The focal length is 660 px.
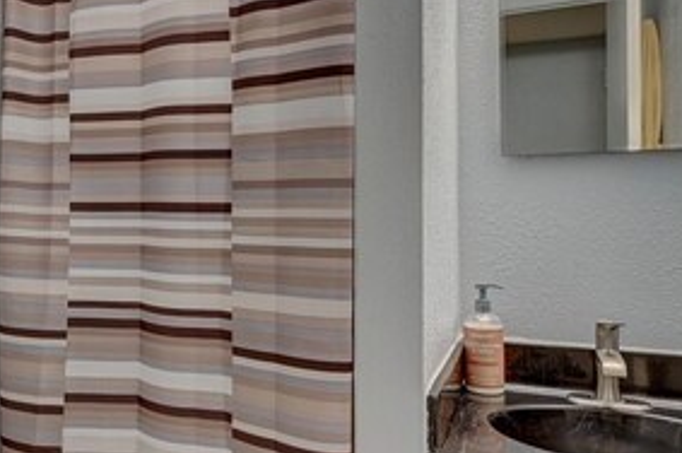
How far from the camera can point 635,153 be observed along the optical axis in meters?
1.62

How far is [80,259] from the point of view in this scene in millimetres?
1340

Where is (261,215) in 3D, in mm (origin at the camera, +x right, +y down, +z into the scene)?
(-155, -21, 1245)

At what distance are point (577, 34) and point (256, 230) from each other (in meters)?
0.88

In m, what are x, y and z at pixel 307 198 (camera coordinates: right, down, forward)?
(-0.07, -0.05, 1.22)

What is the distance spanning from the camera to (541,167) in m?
1.67

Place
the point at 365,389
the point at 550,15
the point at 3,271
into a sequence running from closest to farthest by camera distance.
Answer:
the point at 365,389
the point at 3,271
the point at 550,15

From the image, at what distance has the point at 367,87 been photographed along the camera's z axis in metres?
1.12

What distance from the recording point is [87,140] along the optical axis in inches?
52.5

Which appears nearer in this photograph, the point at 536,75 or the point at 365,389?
the point at 365,389

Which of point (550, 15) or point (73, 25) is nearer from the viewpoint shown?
point (73, 25)

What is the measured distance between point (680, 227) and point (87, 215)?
4.08 feet

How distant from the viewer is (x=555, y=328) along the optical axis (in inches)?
66.0

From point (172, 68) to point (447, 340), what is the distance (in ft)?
2.55

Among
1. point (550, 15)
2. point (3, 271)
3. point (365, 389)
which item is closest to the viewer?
point (365, 389)

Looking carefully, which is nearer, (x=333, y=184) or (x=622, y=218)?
(x=333, y=184)

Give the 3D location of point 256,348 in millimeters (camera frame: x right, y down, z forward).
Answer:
(-165, 224, 1254)

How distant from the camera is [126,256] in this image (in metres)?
1.34

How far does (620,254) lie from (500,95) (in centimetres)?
43

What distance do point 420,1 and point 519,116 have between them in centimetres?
63

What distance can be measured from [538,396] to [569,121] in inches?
23.5

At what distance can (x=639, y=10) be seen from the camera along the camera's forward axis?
161cm

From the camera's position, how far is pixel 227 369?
4.26 ft
